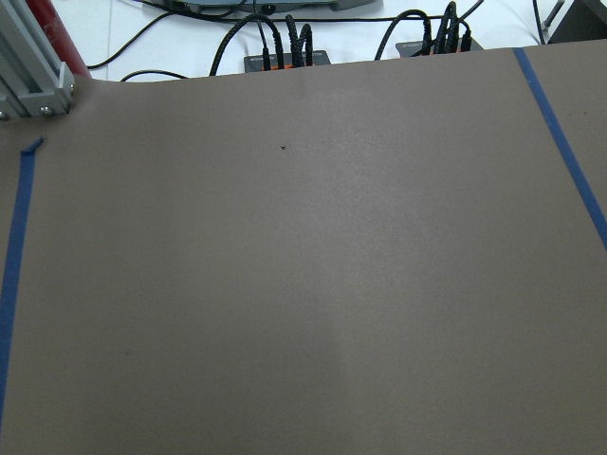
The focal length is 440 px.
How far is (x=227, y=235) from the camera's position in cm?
29.9

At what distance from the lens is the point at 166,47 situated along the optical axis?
0.523 metres

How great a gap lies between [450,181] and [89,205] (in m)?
0.258

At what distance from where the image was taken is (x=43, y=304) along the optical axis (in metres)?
0.274

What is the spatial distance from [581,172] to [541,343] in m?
0.141

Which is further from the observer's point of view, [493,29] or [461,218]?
[493,29]

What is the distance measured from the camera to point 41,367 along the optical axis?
0.845 ft

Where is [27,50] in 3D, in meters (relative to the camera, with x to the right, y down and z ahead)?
(-0.182, -0.116, 0.288)

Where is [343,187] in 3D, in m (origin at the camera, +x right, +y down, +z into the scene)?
(0.028, -0.028, 0.318)

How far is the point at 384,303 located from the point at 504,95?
21.0 cm

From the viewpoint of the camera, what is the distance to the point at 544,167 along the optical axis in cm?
33.1

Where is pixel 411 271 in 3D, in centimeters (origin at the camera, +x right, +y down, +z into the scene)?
(7.1, 3.0, 29.1)

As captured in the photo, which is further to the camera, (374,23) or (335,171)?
(374,23)

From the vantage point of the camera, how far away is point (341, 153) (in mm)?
331

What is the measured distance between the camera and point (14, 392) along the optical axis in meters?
0.251

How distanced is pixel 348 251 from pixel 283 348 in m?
0.077

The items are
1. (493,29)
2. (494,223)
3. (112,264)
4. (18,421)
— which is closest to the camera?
(18,421)

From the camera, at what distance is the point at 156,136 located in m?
0.332

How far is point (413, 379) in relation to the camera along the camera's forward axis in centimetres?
26.1

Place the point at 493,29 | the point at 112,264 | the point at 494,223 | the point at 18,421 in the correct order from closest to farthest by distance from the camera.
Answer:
the point at 18,421 → the point at 112,264 → the point at 494,223 → the point at 493,29

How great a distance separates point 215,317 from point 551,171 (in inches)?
10.47

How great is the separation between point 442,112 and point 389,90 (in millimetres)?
46

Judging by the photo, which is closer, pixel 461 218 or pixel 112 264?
pixel 112 264
